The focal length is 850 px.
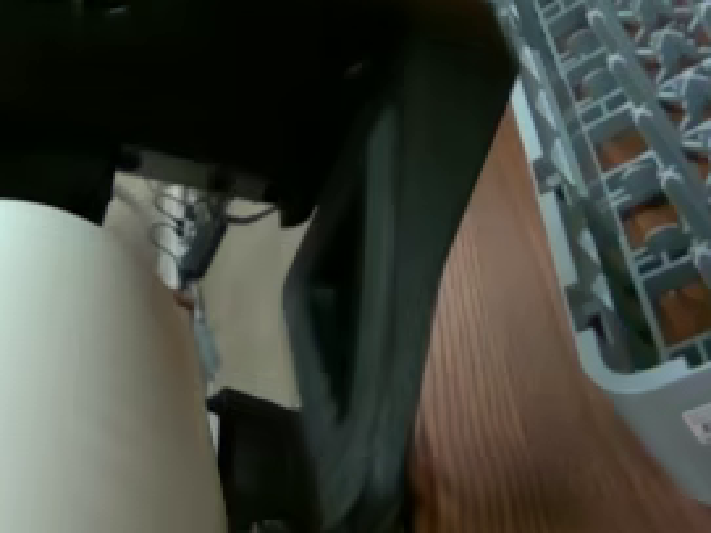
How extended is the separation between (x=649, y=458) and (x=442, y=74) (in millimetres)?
383

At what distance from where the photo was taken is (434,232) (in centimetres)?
12.0

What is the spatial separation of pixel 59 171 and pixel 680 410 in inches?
11.80

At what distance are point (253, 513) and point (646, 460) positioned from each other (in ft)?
0.685

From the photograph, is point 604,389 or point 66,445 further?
point 604,389

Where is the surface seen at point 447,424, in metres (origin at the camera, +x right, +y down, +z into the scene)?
(0.056, 0.101, 0.562)

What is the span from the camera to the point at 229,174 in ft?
0.526

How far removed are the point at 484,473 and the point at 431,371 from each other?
9.4 cm

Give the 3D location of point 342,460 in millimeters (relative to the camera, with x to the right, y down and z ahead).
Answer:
(-2, 25, 112)

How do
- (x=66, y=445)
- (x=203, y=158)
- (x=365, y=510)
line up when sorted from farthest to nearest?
(x=203, y=158)
(x=365, y=510)
(x=66, y=445)

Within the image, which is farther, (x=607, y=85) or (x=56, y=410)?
(x=607, y=85)

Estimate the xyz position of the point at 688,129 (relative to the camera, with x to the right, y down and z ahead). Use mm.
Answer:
(200, -83, 551)

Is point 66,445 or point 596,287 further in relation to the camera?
point 596,287

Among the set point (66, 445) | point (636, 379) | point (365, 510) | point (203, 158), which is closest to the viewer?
point (66, 445)

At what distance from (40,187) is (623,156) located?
1.631ft

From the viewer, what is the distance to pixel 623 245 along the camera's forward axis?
1.737ft

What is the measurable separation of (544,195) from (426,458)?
18.8cm

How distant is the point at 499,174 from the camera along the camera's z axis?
0.671m

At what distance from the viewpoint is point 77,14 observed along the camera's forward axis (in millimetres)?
135

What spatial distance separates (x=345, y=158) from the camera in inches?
5.88

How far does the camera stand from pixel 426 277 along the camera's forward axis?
11.7 cm

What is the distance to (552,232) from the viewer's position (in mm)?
451

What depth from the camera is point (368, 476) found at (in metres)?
0.104
